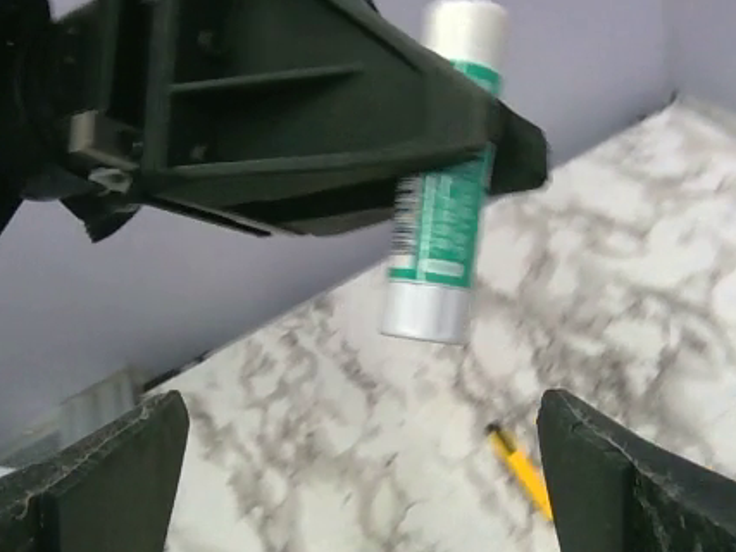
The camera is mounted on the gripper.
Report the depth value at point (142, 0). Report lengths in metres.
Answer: 0.181 metres.
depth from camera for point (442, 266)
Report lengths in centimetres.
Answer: 14.1 centimetres.
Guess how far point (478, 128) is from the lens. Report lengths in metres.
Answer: 0.133 metres.
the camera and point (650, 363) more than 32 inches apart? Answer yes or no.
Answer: No.
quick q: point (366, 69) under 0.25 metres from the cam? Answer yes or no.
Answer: Yes.
